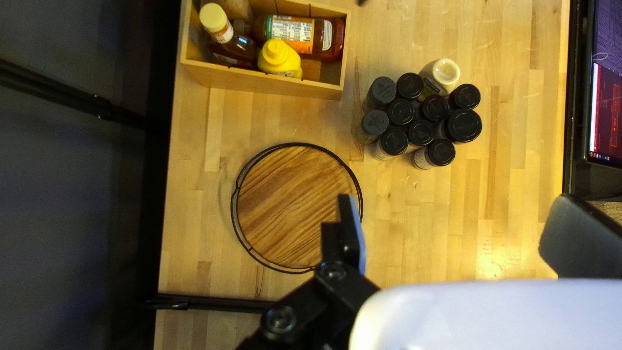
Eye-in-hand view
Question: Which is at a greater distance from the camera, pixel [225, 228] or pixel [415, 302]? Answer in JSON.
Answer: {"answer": "pixel [225, 228]"}

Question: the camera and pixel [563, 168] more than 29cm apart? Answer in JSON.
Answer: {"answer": true}

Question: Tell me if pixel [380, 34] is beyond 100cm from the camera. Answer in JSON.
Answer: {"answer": false}

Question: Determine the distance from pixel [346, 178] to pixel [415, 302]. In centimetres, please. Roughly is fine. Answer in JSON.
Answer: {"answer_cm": 57}

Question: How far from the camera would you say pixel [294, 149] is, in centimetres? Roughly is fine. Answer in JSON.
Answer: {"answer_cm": 65}

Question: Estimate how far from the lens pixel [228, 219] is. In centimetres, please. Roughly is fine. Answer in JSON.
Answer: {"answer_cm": 67}

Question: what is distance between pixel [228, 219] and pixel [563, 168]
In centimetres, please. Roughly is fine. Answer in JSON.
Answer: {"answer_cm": 66}

